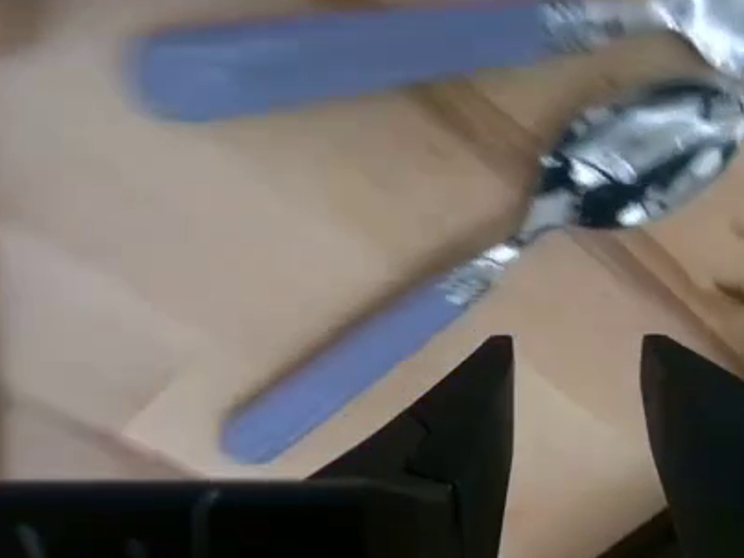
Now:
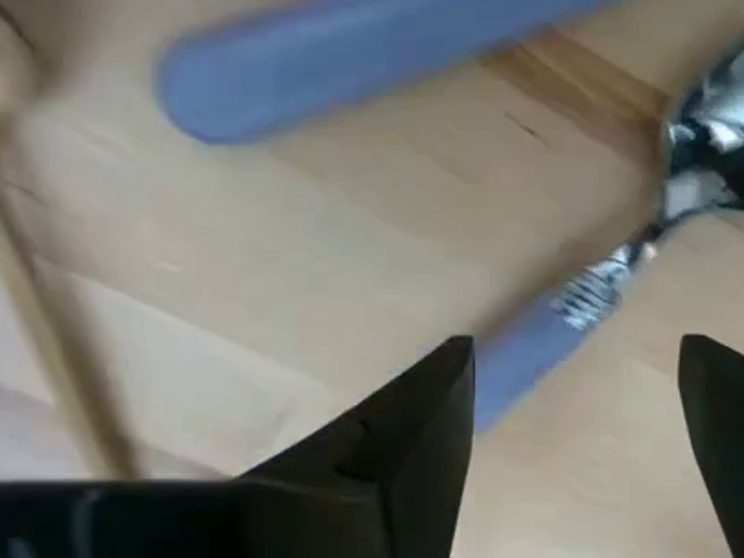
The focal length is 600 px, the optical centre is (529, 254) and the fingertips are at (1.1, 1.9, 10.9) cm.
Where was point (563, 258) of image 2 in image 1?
[444, 253]
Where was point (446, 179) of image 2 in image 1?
[360, 180]
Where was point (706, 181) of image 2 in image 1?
[565, 202]
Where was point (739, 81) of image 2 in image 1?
[597, 134]
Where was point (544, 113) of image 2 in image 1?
[447, 139]
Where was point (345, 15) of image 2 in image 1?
[308, 38]
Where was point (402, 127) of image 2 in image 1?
[331, 134]
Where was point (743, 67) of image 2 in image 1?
[600, 124]
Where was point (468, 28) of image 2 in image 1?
[403, 65]
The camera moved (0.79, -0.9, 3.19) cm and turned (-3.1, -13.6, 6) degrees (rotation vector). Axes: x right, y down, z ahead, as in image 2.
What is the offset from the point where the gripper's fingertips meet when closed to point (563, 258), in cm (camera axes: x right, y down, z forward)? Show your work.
Match in image 1: (444, 253)
Lens distortion: small
Without the rotation = (444, 253) rotated by (3.1, 13.6, -6) degrees = (586, 222)
Parallax in y = 222 - 258 = -36 px
Pixels from centre = 222 - 254 = -32 px
Depth = (focal length * move down - pixels from centre * move ahead) / parallax = (600 * (-0.9) - (-32) * 3.19) / (-36) = (-540 - (-102.08)) / (-36) = -437.92 / (-36) = 12.2 cm
Right of the camera = (x - centre x) * depth / focal length = (563 - 529) * 12.2 / 600 = 0.7 cm
Down from the camera = (y - centre y) * depth / focal length = (258 - 254) * 12.2 / 600 = 0.1 cm
From the fingertips = (right, down, depth) - fingertips = (0.7, 0.1, 12.2) - (1.1, 1.9, 10.9) = (-0.4, -1.8, 1.3) cm
If I closed now, would that point be between the fingertips? no
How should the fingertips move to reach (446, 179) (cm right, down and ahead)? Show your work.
Match in image 1: (360, 180)
Lens distortion: small
Without the rotation = (360, 180) rotated by (3.1, 13.6, -6) degrees = (498, 160)
Parallax in x = 498 - 446 = 52 px
Pixels from centre = 498 - 529 = -31 px
Depth = (focal length * move right - pixels from centre * move ahead) / parallax = (600 * 0.79 - (-31) * 3.19) / 52 = (474 - (-98.89)) / 52 = 572.89 / 52 = 11.0 cm
Right of the camera = (x - centre x) * depth / focal length = (446 - 529) * 11.0 / 600 = -1.5 cm
Down from the camera = (y - centre y) * depth / focal length = (179 - 254) * 11.0 / 600 = -1.4 cm
From the fingertips = (right, down, depth) - fingertips = (-1.5, -1.4, 11.0) - (1.1, 1.9, 10.9) = (-2.6, -3.3, 0.1) cm
If I closed now, would that point be between the fingertips? no
